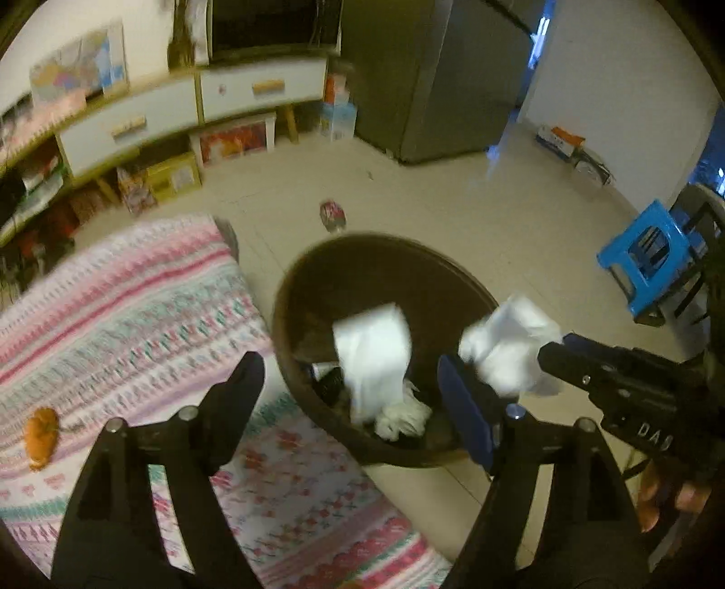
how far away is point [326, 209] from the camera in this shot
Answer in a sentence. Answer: Point [326, 209] lies at roughly 72.8 cm from the camera.
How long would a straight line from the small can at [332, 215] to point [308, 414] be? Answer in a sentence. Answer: The vector from the small can at [332, 215] to point [308, 414] has a length of 60.5 cm.
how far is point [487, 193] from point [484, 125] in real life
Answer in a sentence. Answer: The vector from point [484, 125] to point [487, 193] has a length of 41.6 cm.
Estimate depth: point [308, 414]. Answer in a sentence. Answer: In camera coordinates, point [308, 414] has a depth of 17.7 cm.
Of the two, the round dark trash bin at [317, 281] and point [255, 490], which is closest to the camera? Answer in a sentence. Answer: Between the round dark trash bin at [317, 281] and point [255, 490], the one more in the foreground is point [255, 490].
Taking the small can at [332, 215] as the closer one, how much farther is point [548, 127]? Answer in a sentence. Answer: Depth-wise, point [548, 127] exceeds the small can at [332, 215] by 111.4 cm.
